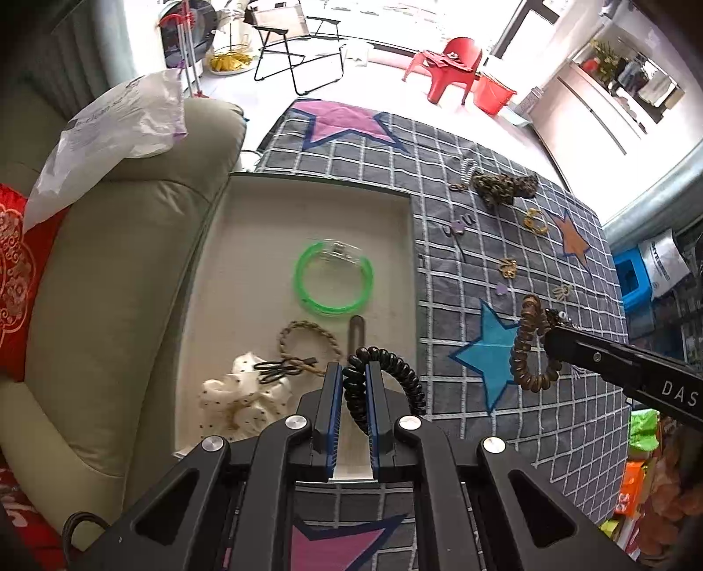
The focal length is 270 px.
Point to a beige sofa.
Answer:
(110, 264)

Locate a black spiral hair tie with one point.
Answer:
(387, 374)

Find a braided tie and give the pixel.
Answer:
(308, 338)

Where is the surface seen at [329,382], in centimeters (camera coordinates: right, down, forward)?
(-1.0, 3.3, 10.5)

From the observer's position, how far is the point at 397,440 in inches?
2.99

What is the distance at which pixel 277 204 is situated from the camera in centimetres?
28.6

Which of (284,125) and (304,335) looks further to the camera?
(284,125)

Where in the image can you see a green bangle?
(334, 279)

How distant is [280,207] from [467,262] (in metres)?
0.236

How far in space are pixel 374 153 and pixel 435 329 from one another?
0.263 m

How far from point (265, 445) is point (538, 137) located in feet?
9.296

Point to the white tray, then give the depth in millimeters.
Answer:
(246, 211), 278 millimeters

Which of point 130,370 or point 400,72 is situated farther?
point 400,72

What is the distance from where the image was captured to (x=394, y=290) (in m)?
0.283

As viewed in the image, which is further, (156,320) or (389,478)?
(156,320)

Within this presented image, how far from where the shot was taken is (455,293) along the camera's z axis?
0.300 meters

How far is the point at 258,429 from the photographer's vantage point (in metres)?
0.194

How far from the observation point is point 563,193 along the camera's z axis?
45.3 centimetres

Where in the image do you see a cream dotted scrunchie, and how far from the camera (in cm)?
(242, 395), 18.4 cm

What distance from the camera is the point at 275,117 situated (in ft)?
3.684

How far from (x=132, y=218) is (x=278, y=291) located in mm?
346

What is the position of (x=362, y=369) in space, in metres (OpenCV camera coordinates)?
(0.004, 0.033, 0.127)

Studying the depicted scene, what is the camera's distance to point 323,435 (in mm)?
76
